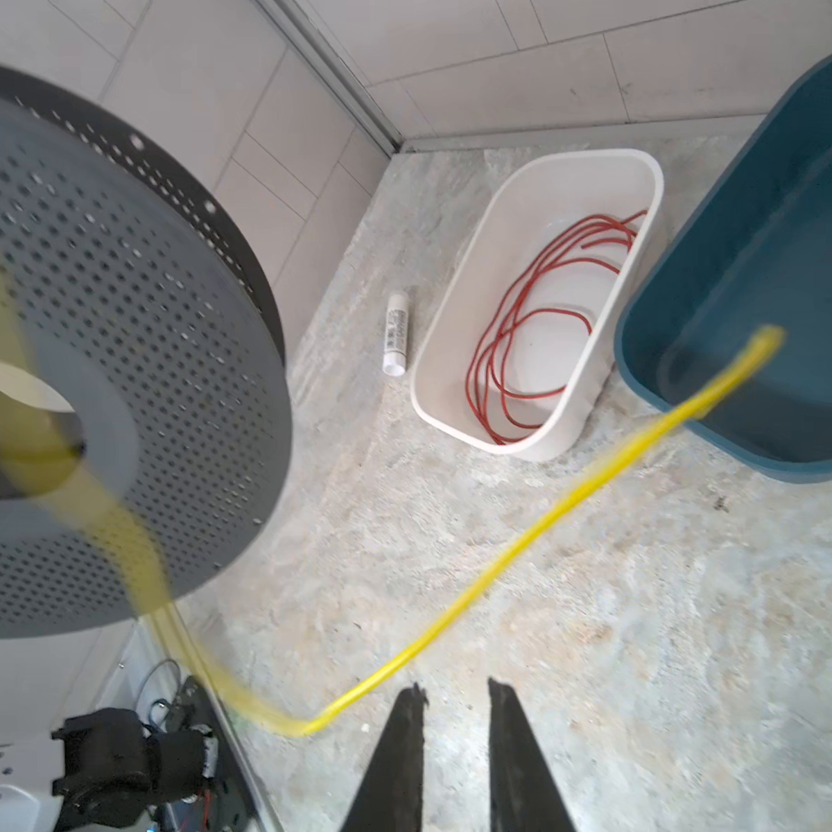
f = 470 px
If this photo were flipped left-to-right, on which side would the perforated gray spool appear, left or right? right
If the photo were mistakenly rotated 180 degrees and then flipped top-to-bottom, which side of centre would the perforated gray spool be on, left or right? right
